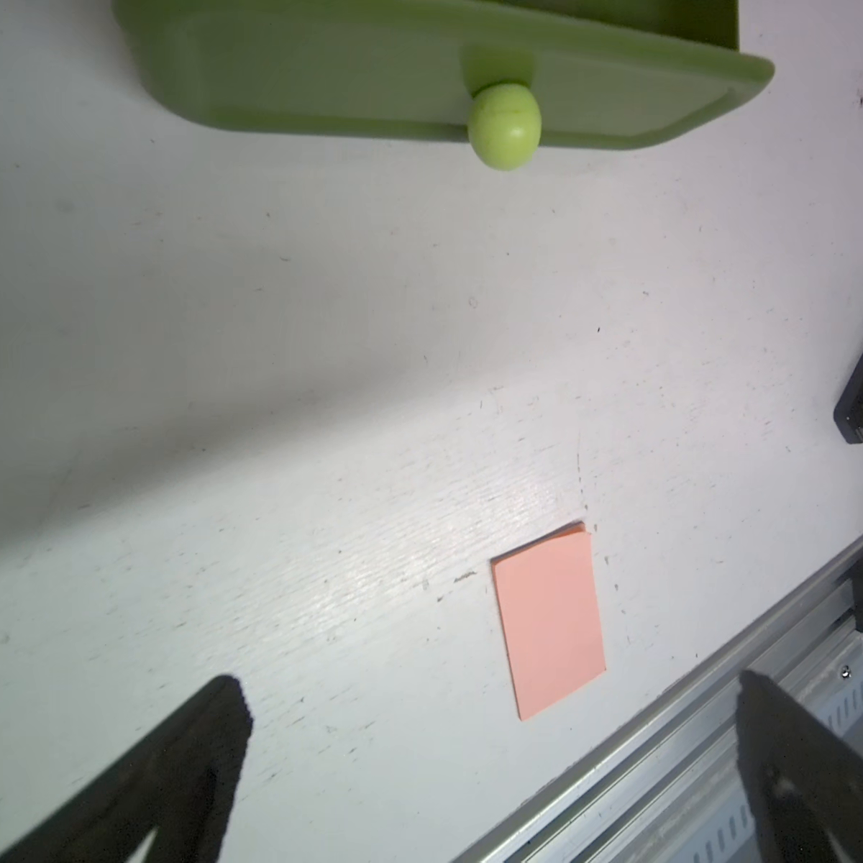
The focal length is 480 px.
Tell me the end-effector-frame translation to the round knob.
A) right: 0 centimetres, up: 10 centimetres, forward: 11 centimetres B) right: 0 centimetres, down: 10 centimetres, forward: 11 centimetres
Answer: A
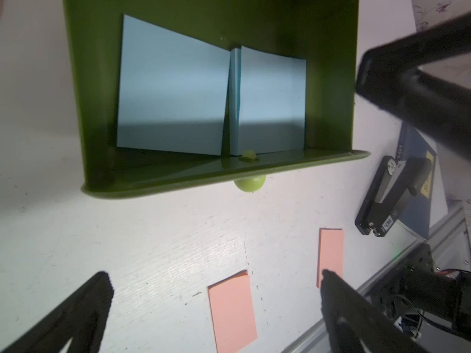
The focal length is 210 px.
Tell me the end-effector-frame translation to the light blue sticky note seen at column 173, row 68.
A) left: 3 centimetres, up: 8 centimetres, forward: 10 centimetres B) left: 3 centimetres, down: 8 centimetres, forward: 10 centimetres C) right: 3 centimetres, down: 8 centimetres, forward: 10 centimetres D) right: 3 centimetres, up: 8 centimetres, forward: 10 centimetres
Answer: A
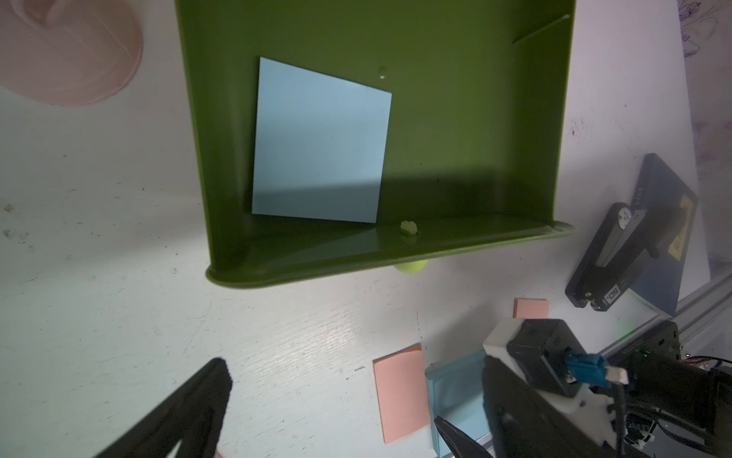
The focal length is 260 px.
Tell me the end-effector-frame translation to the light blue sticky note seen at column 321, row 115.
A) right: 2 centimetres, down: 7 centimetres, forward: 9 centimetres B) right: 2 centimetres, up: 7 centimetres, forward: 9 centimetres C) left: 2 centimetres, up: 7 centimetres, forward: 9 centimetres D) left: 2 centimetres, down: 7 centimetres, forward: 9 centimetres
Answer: C
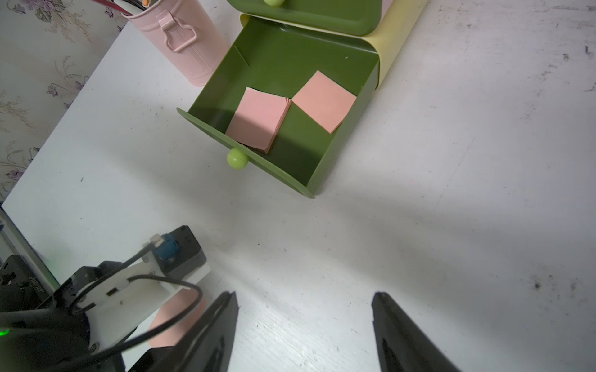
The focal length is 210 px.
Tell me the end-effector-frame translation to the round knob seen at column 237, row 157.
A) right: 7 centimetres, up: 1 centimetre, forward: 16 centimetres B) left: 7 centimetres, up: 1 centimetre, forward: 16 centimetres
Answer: B
